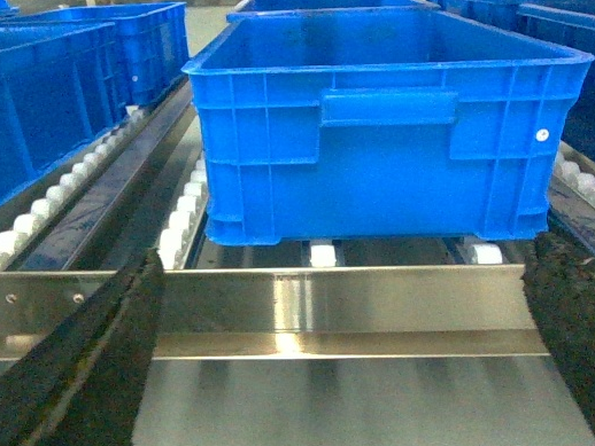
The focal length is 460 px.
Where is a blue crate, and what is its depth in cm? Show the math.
Location: (389, 118)
Edge pixels: (202, 130), (563, 122)
Apparent size = √((563 - 202)² + (130 - 122)²) = 361 px
True size ≈ 29.4 cm
Depth = focal length × true size / apparent size = 460 × 29.4 / 361 = 37.5 cm
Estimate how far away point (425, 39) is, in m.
0.741
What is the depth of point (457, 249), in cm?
43.7
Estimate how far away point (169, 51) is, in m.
0.985
